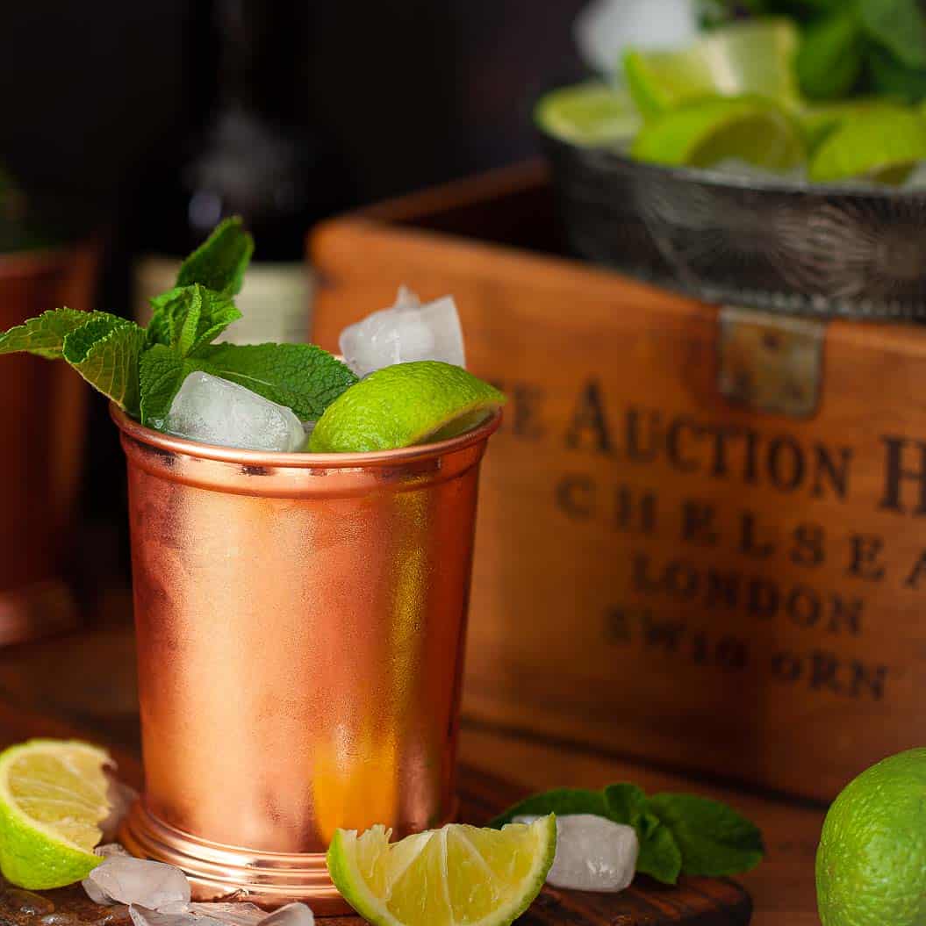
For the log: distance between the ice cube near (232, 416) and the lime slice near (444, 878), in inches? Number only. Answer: 4.6
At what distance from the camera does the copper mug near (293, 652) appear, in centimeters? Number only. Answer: 68.5
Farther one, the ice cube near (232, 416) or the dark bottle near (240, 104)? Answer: dark bottle
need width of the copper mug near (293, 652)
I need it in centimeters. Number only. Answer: 7.5
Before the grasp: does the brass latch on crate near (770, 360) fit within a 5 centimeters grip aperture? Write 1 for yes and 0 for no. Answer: 1
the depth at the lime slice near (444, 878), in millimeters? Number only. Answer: 686
